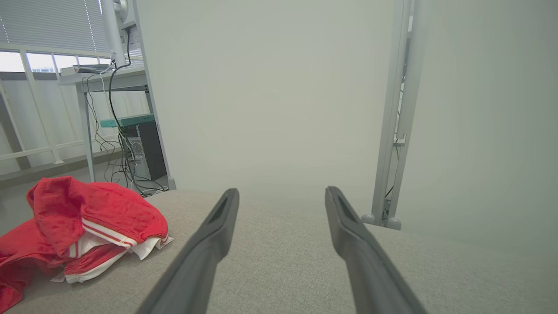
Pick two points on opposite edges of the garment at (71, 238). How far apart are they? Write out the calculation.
Actual size ≈ 14.7 cm
Edges: (48, 178), (88, 280)
Size in pixels = √((88 - 48)² + (280 - 178)²) = 110 px
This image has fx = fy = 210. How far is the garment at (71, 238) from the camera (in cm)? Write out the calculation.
Distance = focal length · actual size / size in pixels = 210 · 14.7 / 110 = 28.1 cm
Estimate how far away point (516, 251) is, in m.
0.519
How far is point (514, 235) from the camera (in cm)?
51.7
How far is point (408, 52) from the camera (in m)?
0.534
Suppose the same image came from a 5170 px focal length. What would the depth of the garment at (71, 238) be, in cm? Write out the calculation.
Distance = focal length · actual size / size in pixels = 5170 · 14.7 / 110 = 690.9 cm
